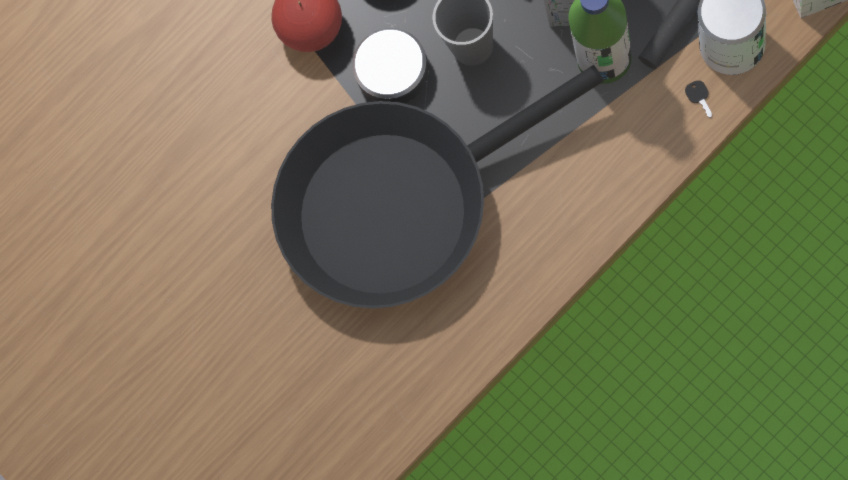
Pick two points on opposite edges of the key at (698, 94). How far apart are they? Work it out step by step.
True size ≈ 4.5 cm
Edge pixels: (692, 82), (709, 117)
Size in pixels = sqrt((709 - 692)^2 + (117 - 82)^2) = 39 px
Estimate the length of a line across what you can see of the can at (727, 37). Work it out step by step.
True size ≈ 7.2 cm
Edge pixels: (699, 37), (765, 37)
Size in pixels = 765 - 699 = 66 px
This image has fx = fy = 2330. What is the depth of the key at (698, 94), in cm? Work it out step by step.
Distance from the camera = focal length * true size / size in pixels = 2330 * 4.5 / 39 = 268.8 cm
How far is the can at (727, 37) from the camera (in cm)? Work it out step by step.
Distance from the camera = focal length * true size / size in pixels = 2330 * 7.2 / 66 = 254.2 cm
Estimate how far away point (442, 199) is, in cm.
263.0
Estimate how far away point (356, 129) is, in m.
2.651
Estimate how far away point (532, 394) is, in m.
3.338
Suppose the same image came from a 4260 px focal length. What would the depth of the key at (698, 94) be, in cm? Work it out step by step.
Distance from the camera = focal length * true size / size in pixels = 4260 * 4.5 / 39 = 491.5 cm
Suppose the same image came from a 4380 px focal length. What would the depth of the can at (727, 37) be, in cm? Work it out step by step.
Distance from the camera = focal length * true size / size in pixels = 4380 * 7.2 / 66 = 477.8 cm
